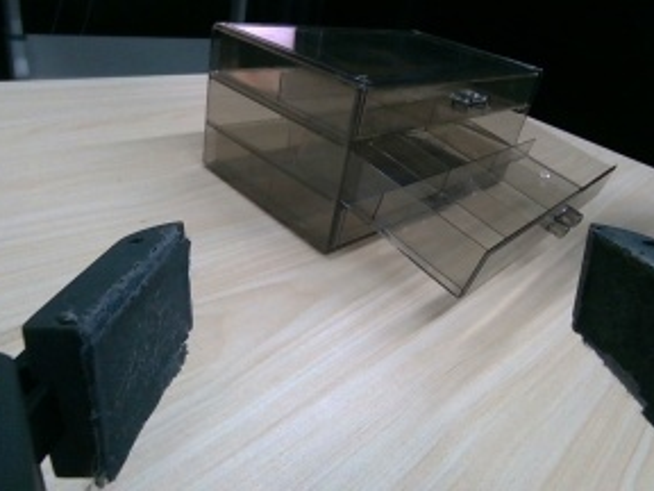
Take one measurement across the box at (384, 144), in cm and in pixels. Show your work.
True size: about 25.7 cm
Edge pixels: (210, 87), (574, 207)
Size in pixels = sqrt((574 - 210)^2 + (207 - 87)^2) = 383 px
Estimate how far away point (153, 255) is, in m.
0.080
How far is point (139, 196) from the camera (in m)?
0.317
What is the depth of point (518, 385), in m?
0.248
